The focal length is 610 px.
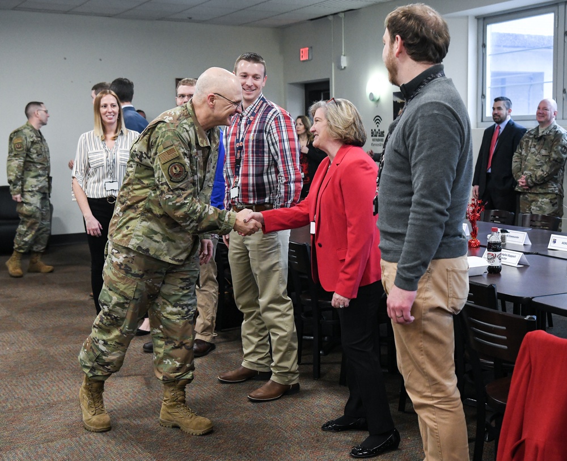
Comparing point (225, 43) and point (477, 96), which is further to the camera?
point (225, 43)

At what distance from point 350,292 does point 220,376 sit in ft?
4.61

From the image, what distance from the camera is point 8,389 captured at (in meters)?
3.53

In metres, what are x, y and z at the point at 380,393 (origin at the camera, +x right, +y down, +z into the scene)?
(0.41, 0.70, 2.62)

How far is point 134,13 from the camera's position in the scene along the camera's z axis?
360 inches

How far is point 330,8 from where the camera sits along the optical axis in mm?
8930

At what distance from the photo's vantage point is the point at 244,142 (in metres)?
3.31

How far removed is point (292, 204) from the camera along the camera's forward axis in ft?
10.9

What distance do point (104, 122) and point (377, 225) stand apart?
2781mm

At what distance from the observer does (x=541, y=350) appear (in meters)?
1.55

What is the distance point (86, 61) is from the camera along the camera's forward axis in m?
9.32

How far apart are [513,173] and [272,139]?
166 inches

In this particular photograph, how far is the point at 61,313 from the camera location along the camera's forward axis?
17.2ft

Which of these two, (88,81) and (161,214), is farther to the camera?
(88,81)

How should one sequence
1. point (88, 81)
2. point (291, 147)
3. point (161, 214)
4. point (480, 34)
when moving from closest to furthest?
point (161, 214), point (291, 147), point (480, 34), point (88, 81)

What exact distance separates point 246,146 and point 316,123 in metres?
0.68

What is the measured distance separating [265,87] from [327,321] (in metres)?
7.78

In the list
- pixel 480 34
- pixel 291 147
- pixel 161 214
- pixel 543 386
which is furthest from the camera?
pixel 480 34

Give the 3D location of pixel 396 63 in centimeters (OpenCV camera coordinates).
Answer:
(36, -53, 192)

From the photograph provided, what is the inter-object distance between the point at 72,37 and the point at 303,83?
3871 millimetres

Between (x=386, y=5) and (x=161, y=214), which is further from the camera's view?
(x=386, y=5)

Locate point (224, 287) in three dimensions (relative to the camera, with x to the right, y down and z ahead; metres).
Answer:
(-0.46, 0.44, 4.75)

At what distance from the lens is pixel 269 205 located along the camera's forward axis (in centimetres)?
333
